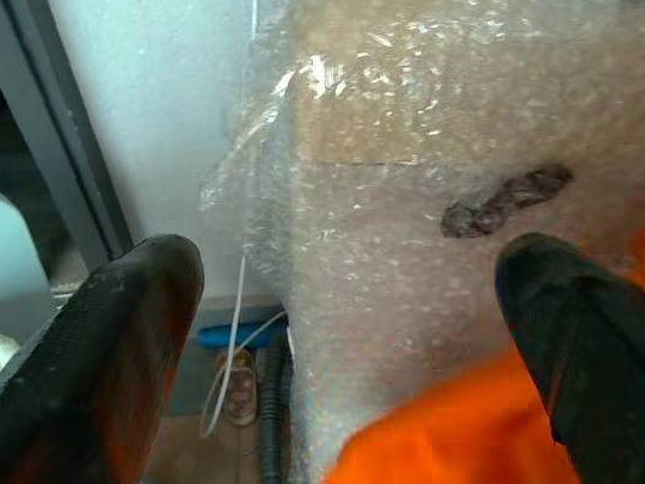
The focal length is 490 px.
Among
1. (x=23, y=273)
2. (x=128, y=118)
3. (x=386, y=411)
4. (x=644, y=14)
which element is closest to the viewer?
(x=644, y=14)

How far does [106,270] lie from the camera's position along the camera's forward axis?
0.253 feet

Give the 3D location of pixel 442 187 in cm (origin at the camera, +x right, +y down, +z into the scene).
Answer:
(4.7, -2.2, 19.1)

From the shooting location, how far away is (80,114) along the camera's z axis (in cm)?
71.9

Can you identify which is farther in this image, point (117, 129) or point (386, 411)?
point (117, 129)

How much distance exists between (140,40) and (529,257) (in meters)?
0.71

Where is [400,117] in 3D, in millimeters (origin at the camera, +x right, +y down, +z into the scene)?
(29, -46, 180)

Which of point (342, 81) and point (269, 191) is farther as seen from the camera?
point (269, 191)

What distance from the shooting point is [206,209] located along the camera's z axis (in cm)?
22.6

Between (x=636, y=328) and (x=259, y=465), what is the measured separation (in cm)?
90.4

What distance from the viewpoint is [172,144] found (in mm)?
788

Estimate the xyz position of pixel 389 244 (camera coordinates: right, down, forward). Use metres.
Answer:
(0.029, 0.001, 0.209)

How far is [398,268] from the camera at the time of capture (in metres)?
0.21

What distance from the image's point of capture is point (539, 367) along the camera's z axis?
87mm

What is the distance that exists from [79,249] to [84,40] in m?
0.35

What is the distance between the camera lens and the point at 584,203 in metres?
0.20

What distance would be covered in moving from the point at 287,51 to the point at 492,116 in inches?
3.13

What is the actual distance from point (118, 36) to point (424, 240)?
63.5 cm

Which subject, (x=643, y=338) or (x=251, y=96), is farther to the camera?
(x=251, y=96)

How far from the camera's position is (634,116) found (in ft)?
0.57

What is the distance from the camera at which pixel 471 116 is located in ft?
0.58

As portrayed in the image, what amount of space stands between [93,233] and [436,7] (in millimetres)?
789

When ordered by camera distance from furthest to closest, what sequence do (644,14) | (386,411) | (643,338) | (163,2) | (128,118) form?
(128,118)
(163,2)
(386,411)
(644,14)
(643,338)
